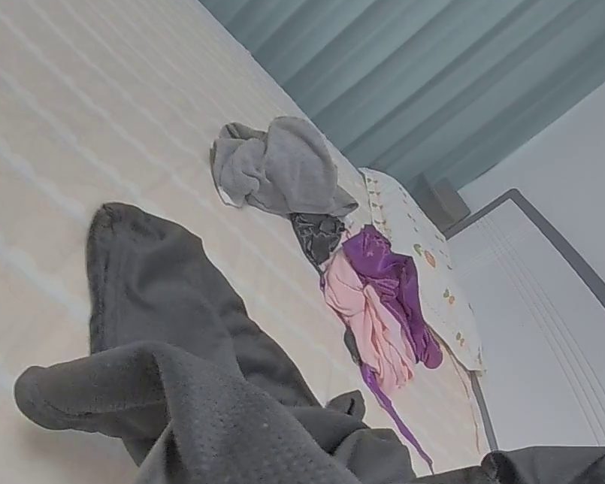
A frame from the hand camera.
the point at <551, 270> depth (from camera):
44 inches
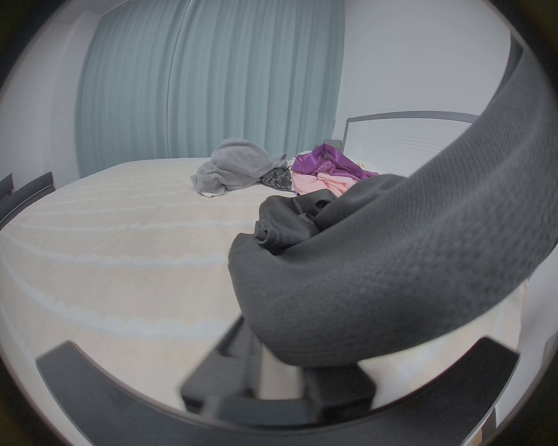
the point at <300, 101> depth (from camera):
48 inches
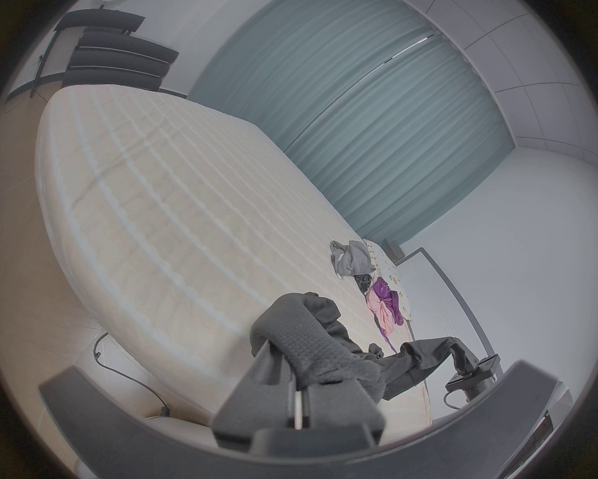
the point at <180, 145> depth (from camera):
14 inches
